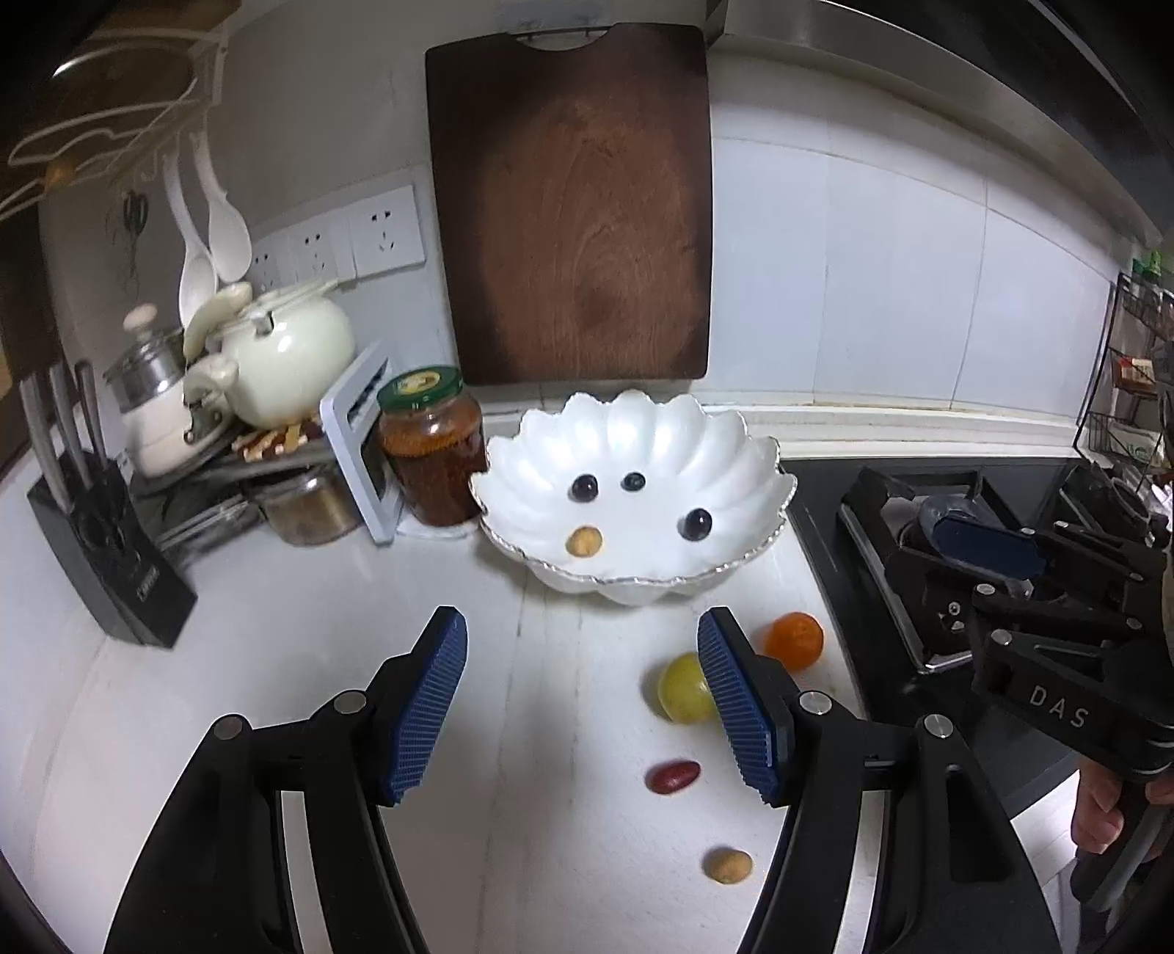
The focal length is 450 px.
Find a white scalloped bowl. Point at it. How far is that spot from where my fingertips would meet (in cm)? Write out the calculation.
Where the fingertips would meet: pixel (580, 615), depth ≈ 13.1 cm
White scalloped bowl: pixel (749, 470), depth ≈ 42.2 cm
Ahead = object depth - fingertip depth = 42.2 - 13.1 = 29.1 cm
Right of the fingertips ≈ 16.6 cm
Down from the fingertips ≈ -6.2 cm
Straight-line distance = √(ahead² + right² + down²) = √(29.1² + 16.6² + (-6.2)²) = 34.1 cm
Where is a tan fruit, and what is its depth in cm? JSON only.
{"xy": [727, 867], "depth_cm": 17.6}
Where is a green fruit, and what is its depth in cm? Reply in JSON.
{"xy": [682, 688], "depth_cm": 25.3}
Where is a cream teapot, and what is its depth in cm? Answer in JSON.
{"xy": [290, 357], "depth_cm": 34.0}
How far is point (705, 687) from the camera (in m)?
0.251
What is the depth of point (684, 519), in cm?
42.0
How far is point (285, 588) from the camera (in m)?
0.391
